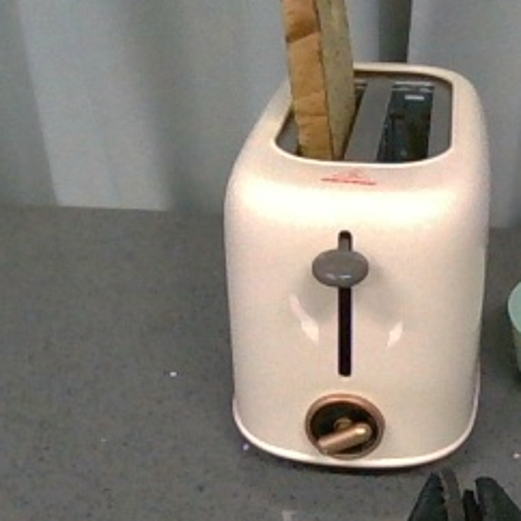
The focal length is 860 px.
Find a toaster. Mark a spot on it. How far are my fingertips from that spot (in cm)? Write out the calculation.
Where the fingertips would meet: at (453, 505), depth ≈ 10.2 cm
Toaster: at (351, 252), depth ≈ 36.6 cm
Forward = object depth − fingertip depth = 36.6 − 10.2 = 26.4 cm
Right of the fingertips ≈ -2.0 cm
Down from the fingertips ≈ -5.2 cm
Straight-line distance = √(forward² + right² + down²) = √(26.4² + (-2.0)² + (-5.2)²) = 27.0 cm
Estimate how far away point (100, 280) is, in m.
0.641
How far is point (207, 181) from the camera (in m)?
0.736
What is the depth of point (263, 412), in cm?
43.7
